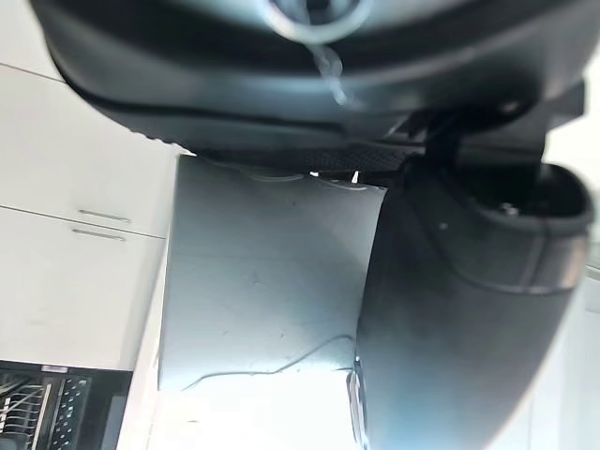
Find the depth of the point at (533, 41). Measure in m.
around 0.038 metres
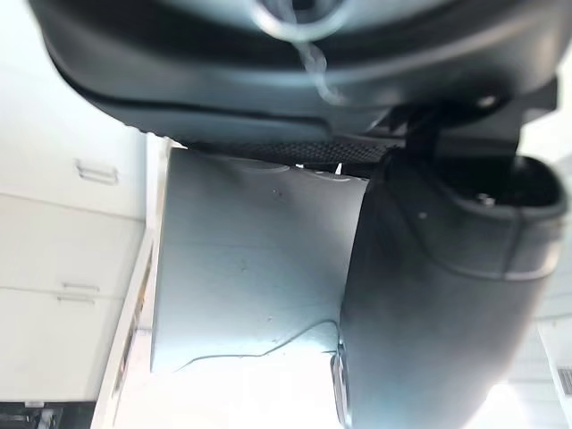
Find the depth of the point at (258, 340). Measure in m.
around 0.077 metres
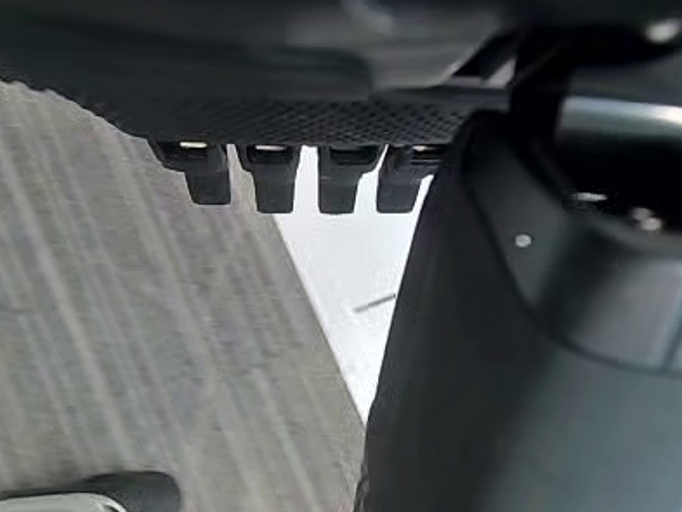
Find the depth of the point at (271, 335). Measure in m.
around 0.676 metres
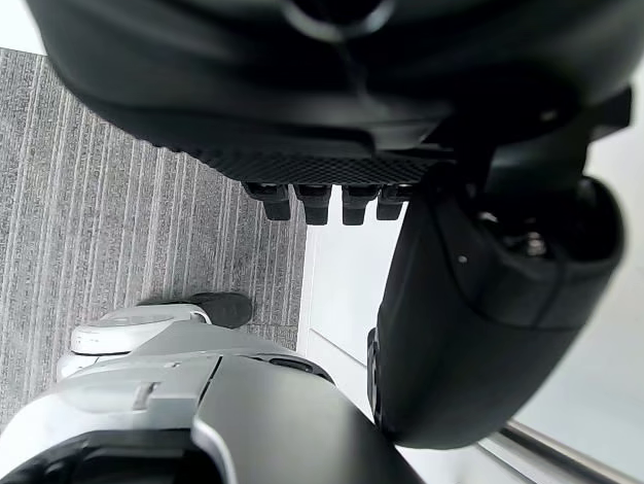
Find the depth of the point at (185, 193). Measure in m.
around 0.608 metres
